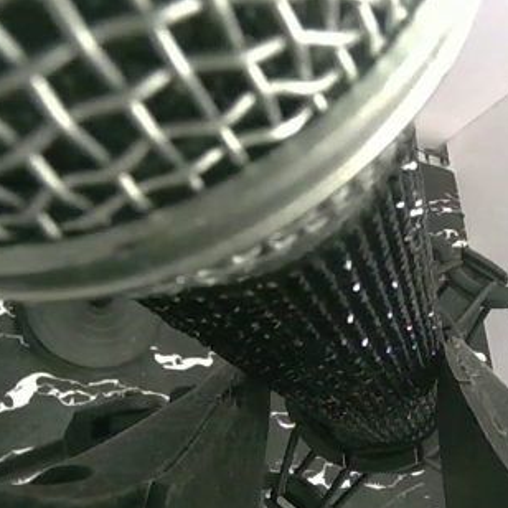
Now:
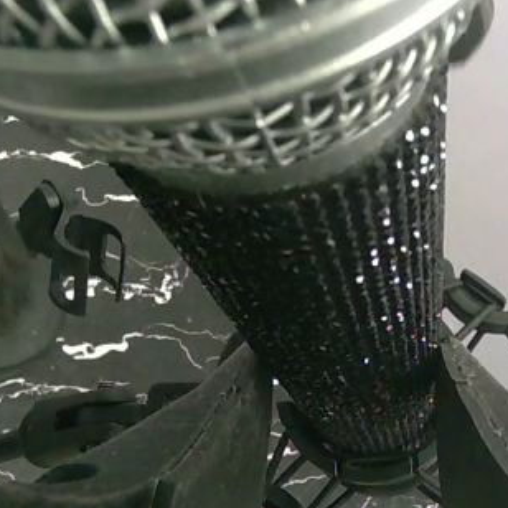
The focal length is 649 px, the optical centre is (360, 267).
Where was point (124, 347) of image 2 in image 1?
[209, 362]
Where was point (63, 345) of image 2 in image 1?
[155, 354]
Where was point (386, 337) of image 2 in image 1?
moved
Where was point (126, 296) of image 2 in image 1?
hidden
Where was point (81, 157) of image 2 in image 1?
hidden
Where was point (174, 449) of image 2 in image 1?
on the gripper
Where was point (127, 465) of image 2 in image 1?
on the gripper
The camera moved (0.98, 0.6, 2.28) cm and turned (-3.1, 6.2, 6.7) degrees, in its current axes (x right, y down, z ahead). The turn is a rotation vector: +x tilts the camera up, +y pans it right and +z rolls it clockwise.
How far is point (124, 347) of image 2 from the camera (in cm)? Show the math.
In image 1: (209, 362)
Lens distortion: small
Without the rotation = (209, 362) rotated by (3.1, -6.2, -6.7) degrees = (145, 350)
Disparity in x = 145 - 124 = 21 px
Pixels from centre = 145 - 360 = -215 px
Depth = (focal length × move right - pixels from centre × move ahead) / disparity = (649 × 0.98 - (-215) × 2.28) / 21 = (636.02 - (-490.2)) / 21 = 1126.22 / 21 = 53.6 cm
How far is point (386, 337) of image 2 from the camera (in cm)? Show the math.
In image 1: it moved, so can't triangulate
Estimated depth ≈ 10.8 cm
